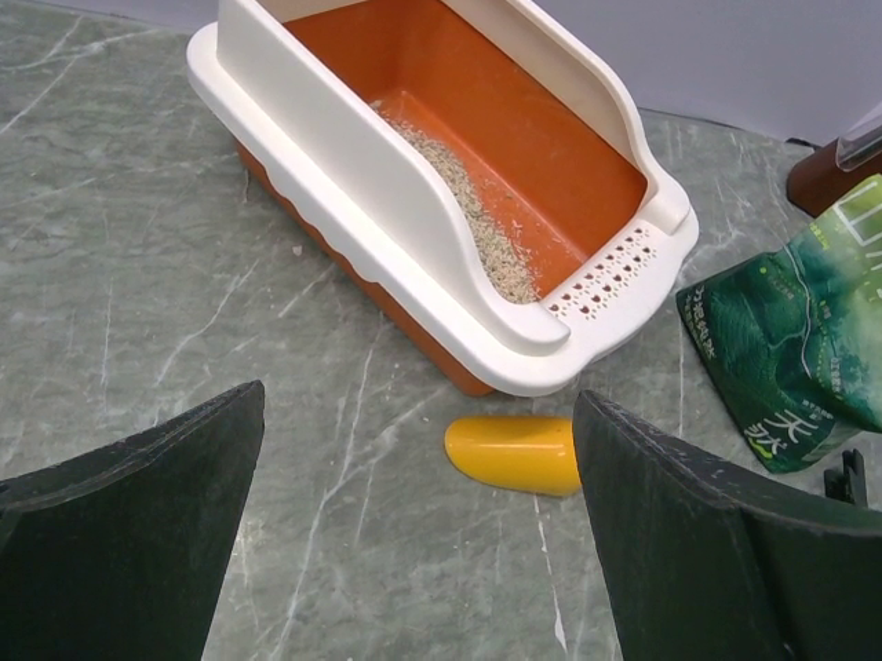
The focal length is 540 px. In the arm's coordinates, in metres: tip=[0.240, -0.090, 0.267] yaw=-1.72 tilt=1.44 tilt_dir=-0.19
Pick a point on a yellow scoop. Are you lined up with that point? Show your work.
Yellow scoop: pixel (525, 453)
Where the gripper would land if lowered straight down: (314, 551)
Offset right in the picture ≈ 0.143 m
Offset up in the picture ≈ 0.073 m
Picture right, in the arm's axes = (cos(yaw), sin(yaw)) = (cos(-1.72), sin(-1.72)) = (-0.149, -0.989)
Picture up, in the arm's axes = (-sin(yaw), cos(yaw)) = (0.989, -0.149)
Move = offset right * picture right + offset up * picture up = 0.143 * (-0.149, -0.989) + 0.073 * (0.989, -0.149) = (0.051, -0.152) m
Goal = tip + move = (0.240, -0.090) + (0.051, -0.152) = (0.291, -0.242) m
Length of the move = sqrt(0.051^2 + (-0.152)^2) = 0.160 m
Lined up (within 0.02 m)? 0.160 >= 0.02, so no
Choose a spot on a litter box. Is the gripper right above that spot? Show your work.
Litter box: pixel (540, 123)
Where the gripper would land if lowered straight down: (314, 551)
Offset right in the picture ≈ 0.153 m
Offset up in the picture ≈ 0.383 m
Picture right, in the arm's axes = (cos(yaw), sin(yaw)) = (cos(-1.72), sin(-1.72)) = (-0.149, -0.989)
Picture up, in the arm's axes = (-sin(yaw), cos(yaw)) = (0.989, -0.149)
Move = offset right * picture right + offset up * picture up = 0.153 * (-0.149, -0.989) + 0.383 * (0.989, -0.149) = (0.356, -0.208) m
Goal = tip + move = (0.240, -0.090) + (0.356, -0.208) = (0.596, -0.298) m
Length of the move = sqrt(0.356^2 + (-0.208)^2) = 0.412 m
Lined up (within 0.02 m)? 0.412 >= 0.02, so no
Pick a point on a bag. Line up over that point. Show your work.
Bag: pixel (786, 327)
Where the gripper would land if lowered straight down: (314, 551)
Offset right in the picture ≈ 0.356 m
Offset up in the picture ≈ 0.183 m
Picture right, in the arm's axes = (cos(yaw), sin(yaw)) = (cos(-1.72), sin(-1.72)) = (-0.149, -0.989)
Picture up, in the arm's axes = (-sin(yaw), cos(yaw)) = (0.989, -0.149)
Move = offset right * picture right + offset up * picture up = 0.356 * (-0.149, -0.989) + 0.183 * (0.989, -0.149) = (0.128, -0.379) m
Goal = tip + move = (0.240, -0.090) + (0.128, -0.379) = (0.368, -0.469) m
Length of the move = sqrt(0.128^2 + (-0.379)^2) = 0.400 m
Lined up before moving (within 0.02 m)? 0.400 >= 0.02, so no
